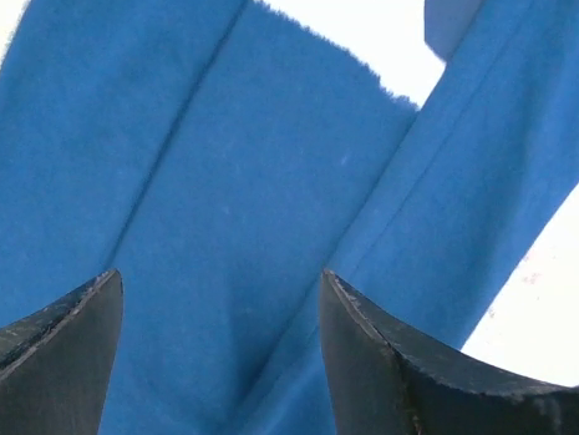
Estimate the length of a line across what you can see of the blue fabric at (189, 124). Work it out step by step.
Physical span ≈ 25.6 cm
Endpoints: (16, 36), (501, 284)
Apparent span = √((501 - 16)² + (284 - 36)²) = 545 px
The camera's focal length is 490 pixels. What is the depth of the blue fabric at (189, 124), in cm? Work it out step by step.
Distance from the camera = focal length · physical span / apparent span = 490 · 25.6 / 545 = 23.0 cm
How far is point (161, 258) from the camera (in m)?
0.241
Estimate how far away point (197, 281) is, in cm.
24.1
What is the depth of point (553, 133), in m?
0.213
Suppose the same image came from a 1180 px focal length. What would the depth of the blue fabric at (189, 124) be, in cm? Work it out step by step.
Distance from the camera = focal length · physical span / apparent span = 1180 · 25.6 / 545 = 55.4 cm
